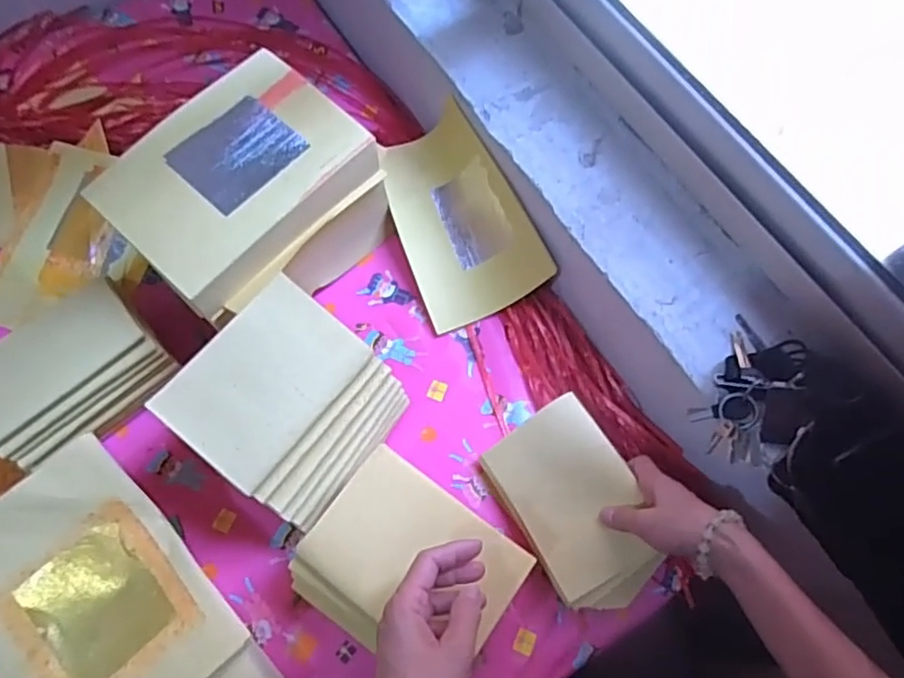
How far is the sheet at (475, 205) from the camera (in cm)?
69.5
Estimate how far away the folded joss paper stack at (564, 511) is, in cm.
59.4
